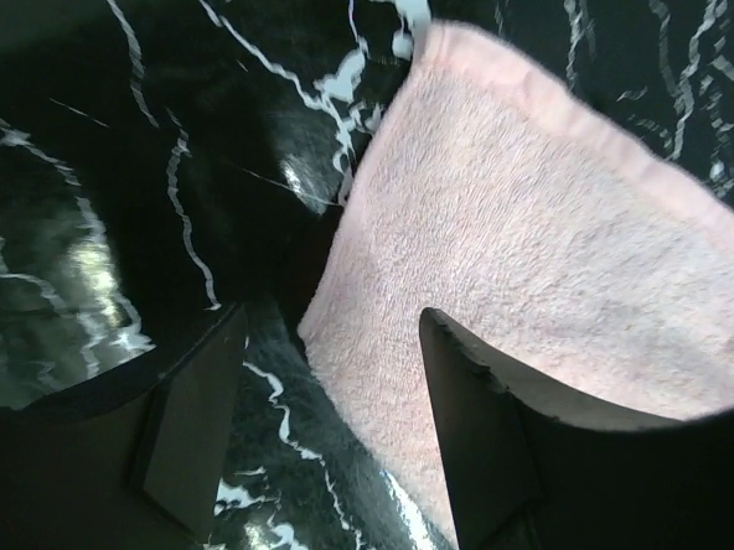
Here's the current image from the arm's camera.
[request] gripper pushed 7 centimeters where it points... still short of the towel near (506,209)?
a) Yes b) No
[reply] b) No
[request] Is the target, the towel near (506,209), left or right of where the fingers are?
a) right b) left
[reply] a) right
